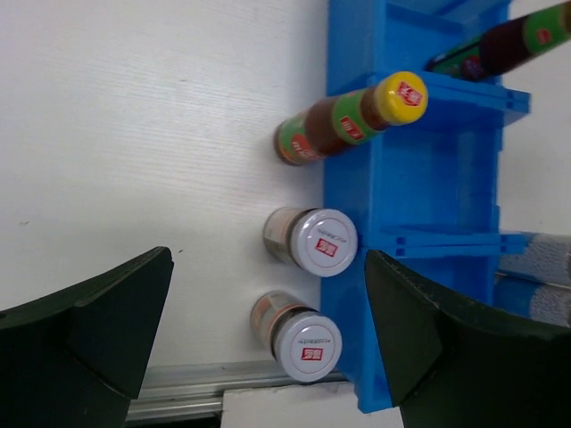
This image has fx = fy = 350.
Query: On which side, left or right, of the fingers is the yellow cap at pixel (401, 95)? Reply in plain English.
Result: Should be right.
Query: Which way, and how far, should the hand shift sideways to be centered on the white-lidded jar at pixel (316, 238) (cm)? Reply in plain English.
Result: About 3.8 centimetres right, I think.
Query: How far should the end effector advance along its axis to be level with the bottle at pixel (343, 120) (cm)? Reply in plain English.
Result: 14.3 centimetres.
Query: find the forward offset of the white-lidded jar at pixel (316, 238) from the fingertips along the approach axis
In cm, please. Reply in plain English.
Result: It's 10.0 centimetres.
Query: sideways move needed to align with the blue bin at pixel (415, 189) (cm)? Reply in plain English.
Result: Probably 18.3 centimetres right.
Query: would 4.9 centimetres of forward travel leave the gripper short of the yellow cap at pixel (401, 95)
Result: yep
Query: In gripper-forward terms, how far away is the blue bin at pixel (415, 189) from the tips (cm)? Reply in plain English.
Result: Approximately 23.8 centimetres.
